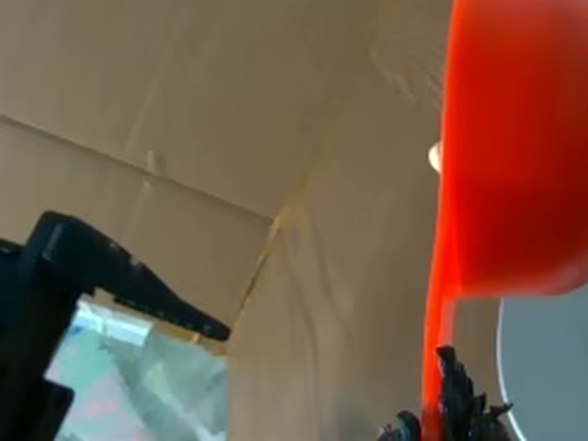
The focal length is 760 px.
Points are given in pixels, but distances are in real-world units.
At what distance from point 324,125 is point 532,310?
774 millimetres

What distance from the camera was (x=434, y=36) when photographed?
28.24 inches

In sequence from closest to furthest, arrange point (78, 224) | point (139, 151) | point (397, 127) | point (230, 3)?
point (78, 224) < point (397, 127) < point (230, 3) < point (139, 151)

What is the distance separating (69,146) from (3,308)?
69.9 cm

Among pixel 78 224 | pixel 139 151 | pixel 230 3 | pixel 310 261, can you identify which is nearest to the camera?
pixel 78 224

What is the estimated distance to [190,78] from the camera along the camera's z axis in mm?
975

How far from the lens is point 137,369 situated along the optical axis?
44.83 inches

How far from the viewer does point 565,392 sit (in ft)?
0.748

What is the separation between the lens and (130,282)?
0.344 metres

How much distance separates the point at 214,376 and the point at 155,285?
0.819 meters

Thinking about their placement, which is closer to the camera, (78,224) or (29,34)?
(78,224)

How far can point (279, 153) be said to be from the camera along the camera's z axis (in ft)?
3.329

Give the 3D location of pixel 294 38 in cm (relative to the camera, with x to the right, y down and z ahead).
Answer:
(0.4, -22.7, 95.9)

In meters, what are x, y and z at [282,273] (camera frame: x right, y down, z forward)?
(-0.010, 0.063, 0.933)

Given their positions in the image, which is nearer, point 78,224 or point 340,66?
point 78,224

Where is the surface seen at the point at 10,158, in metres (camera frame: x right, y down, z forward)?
(-0.342, -0.077, 1.006)

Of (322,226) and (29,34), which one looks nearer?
(322,226)

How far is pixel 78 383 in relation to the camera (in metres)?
1.142

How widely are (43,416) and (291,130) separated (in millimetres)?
690

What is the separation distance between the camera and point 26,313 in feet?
1.101

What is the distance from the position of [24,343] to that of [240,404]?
58.8 centimetres

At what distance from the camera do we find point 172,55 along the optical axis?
3.162 ft

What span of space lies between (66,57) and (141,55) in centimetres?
8.6
